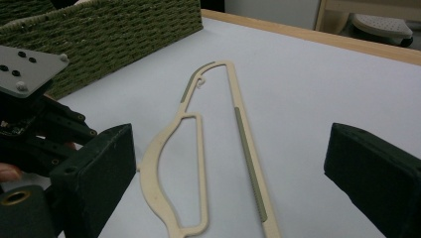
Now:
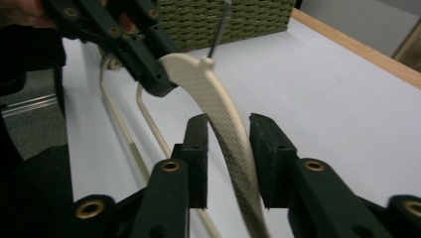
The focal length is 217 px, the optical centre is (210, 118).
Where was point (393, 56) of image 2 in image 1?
[314, 28]
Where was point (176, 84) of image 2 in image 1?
moved
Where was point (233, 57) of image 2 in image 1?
[159, 62]
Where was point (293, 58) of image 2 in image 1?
[212, 48]
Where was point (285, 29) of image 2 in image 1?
[201, 27]
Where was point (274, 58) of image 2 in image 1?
[196, 53]
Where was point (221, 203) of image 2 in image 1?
[167, 184]
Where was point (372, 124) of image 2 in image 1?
[286, 79]
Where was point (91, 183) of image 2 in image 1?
hidden
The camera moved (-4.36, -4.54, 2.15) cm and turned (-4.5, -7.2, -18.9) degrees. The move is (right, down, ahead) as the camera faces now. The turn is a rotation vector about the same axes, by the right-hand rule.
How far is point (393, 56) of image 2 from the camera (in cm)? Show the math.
Same point in image 1: (314, 28)
Lens distortion: small
Without the rotation = (314, 28) rotated by (4.5, 7.2, 18.9) degrees = (384, 48)
Disparity in x = 384 − 393 = -9 px, too small to triangulate
Estimated depth ≈ 121.6 cm
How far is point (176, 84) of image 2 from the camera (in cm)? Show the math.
Same point in image 1: it moved, so can't triangulate
Estimated depth ≈ 13.6 cm
